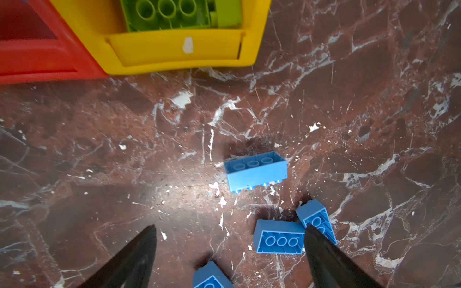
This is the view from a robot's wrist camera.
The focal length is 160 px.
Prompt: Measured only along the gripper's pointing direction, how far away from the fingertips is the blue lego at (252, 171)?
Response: 7.3 centimeters.

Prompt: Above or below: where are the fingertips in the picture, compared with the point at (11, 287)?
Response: Above.

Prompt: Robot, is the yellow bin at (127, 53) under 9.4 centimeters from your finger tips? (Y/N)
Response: N.

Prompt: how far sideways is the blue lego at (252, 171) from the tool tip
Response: Right by 2.5 centimeters.

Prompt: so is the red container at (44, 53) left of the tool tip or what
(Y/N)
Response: Y.

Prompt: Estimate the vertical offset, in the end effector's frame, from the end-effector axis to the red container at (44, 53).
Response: Up by 9.0 centimeters.

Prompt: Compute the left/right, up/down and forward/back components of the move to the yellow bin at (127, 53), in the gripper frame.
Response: Left by 7.1 centimeters; up by 9.0 centimeters; forward by 6.9 centimeters.

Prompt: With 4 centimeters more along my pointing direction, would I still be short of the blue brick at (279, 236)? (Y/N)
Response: Y.

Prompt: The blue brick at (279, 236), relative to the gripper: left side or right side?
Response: Right.

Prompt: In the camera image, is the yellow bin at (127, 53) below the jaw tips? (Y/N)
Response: N.

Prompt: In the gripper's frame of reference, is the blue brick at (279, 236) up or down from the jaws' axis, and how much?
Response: Down by 10.3 centimeters.

